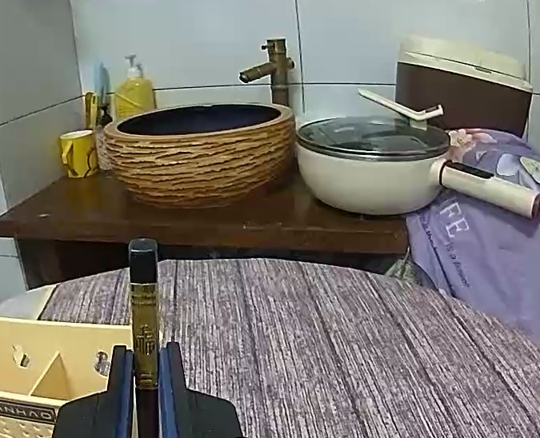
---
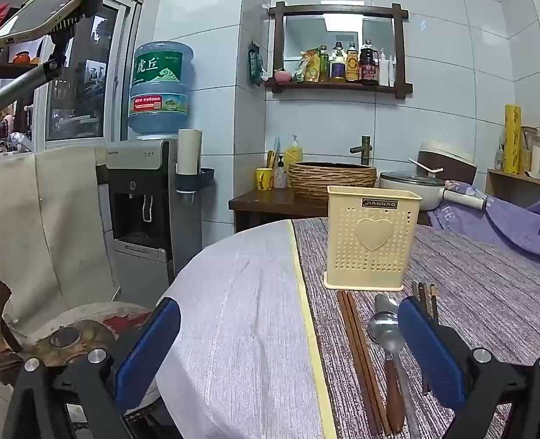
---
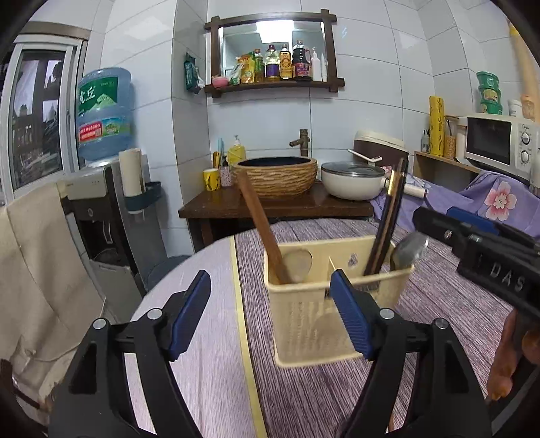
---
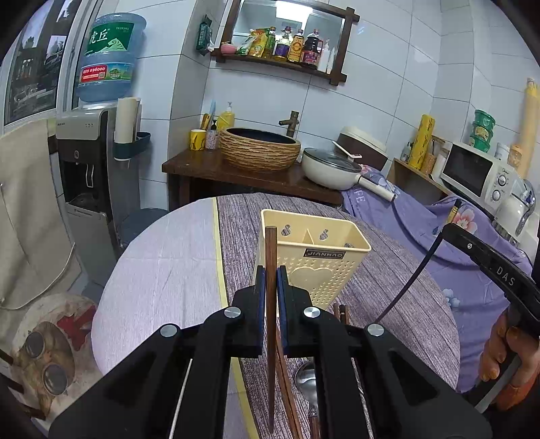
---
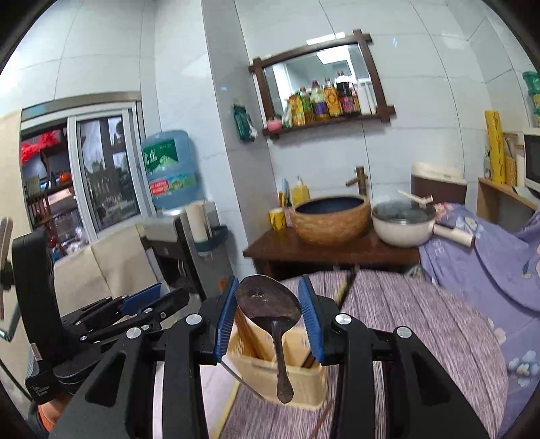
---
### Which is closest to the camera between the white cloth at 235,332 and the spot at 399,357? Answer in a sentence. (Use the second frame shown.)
The spot at 399,357 is in front.

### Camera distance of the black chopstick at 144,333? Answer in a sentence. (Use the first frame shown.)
I'd say 10.9 cm.

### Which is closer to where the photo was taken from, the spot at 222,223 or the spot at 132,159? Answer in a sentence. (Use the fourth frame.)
The spot at 222,223 is closer.

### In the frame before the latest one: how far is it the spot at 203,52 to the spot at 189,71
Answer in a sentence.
I'd say 11.9 cm.

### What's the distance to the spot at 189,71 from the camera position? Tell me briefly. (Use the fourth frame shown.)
Roughly 74.8 cm.

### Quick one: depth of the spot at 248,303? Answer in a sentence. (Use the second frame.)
It's roughly 37.9 cm from the lens.

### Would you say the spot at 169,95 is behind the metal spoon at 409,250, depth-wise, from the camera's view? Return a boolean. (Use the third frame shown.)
True

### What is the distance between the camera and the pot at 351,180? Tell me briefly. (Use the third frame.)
73.8 cm, roughly.

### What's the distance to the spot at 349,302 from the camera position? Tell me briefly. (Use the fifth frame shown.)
50.5 cm or so.

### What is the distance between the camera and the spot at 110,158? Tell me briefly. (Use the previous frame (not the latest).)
About 59.7 cm from the camera.

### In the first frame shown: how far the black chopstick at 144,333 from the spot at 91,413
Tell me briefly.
Close to 2.7 cm.

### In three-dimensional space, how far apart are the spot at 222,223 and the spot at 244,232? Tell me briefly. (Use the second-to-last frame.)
Somewhere around 5.9 cm.

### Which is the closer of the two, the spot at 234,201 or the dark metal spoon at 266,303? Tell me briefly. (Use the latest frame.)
The dark metal spoon at 266,303, I think.

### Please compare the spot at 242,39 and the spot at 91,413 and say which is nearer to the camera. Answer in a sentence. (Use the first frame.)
The spot at 91,413 is closer to the camera.

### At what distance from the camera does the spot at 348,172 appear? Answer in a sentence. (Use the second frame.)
I'd estimate 98.7 cm.

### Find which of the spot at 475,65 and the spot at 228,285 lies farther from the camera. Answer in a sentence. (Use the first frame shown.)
My answer is the spot at 475,65.

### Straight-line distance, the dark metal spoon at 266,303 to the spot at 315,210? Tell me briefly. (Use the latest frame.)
roughly 101.2 cm

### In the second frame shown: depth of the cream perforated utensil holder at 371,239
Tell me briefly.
Maybe 38.4 cm.

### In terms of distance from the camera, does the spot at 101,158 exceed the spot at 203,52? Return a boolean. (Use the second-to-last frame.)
False

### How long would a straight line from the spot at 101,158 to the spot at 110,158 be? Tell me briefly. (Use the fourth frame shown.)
Roughly 4.3 cm.

